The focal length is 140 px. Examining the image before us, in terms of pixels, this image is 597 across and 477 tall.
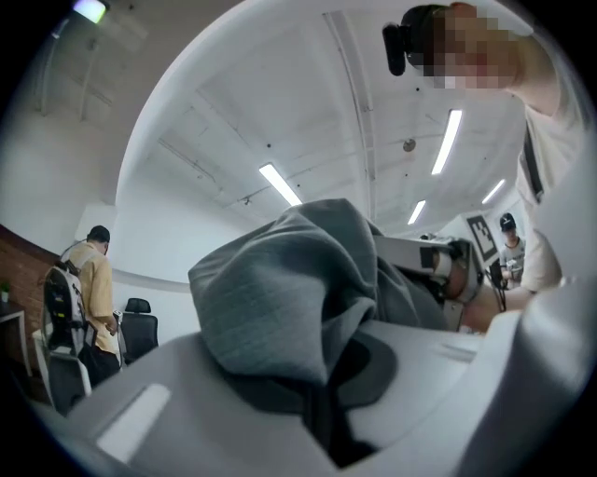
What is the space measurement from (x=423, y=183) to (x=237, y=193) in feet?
16.601

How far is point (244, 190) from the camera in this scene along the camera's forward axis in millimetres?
2875

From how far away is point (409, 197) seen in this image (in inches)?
153.71

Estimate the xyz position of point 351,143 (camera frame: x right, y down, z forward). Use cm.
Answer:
(85.3, -170.5, 219.4)

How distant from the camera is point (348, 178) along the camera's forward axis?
9.917 feet

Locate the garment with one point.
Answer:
[281,290]

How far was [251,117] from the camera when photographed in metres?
1.616

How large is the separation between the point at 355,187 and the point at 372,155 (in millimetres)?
1006

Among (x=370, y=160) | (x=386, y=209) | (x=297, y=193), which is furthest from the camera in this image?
(x=386, y=209)

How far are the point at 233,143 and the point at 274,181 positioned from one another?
2.908 ft

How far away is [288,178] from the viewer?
2.752m

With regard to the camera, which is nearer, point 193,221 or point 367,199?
point 193,221

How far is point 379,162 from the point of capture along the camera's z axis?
266.9 cm

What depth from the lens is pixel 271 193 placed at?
3110mm

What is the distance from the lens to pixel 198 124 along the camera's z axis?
140.2cm

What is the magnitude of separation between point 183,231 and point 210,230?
1.832 ft

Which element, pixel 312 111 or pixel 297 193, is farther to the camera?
pixel 297 193

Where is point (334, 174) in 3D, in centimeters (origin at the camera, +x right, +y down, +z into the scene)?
(66.9, -139.5, 289.6)
